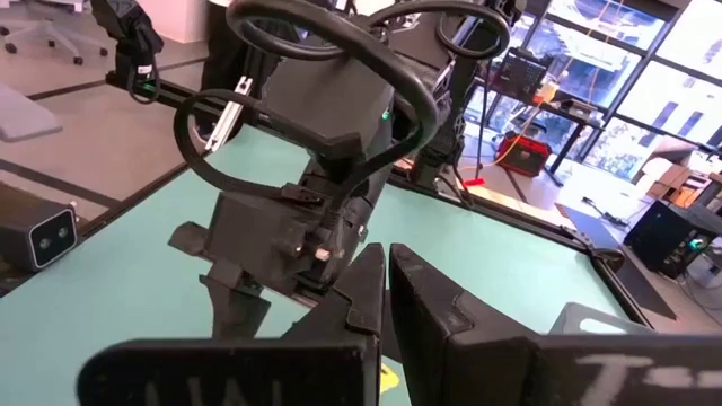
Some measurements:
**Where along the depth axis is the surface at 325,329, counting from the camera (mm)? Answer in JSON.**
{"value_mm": 60}

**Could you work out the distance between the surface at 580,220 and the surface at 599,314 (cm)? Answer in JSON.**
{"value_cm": 332.2}

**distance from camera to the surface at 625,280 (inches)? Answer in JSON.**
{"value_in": 102.8}

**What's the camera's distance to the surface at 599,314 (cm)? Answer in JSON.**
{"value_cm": 41.3}

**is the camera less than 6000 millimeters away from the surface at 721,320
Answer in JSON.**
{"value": true}

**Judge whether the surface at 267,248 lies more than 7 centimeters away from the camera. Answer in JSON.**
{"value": true}

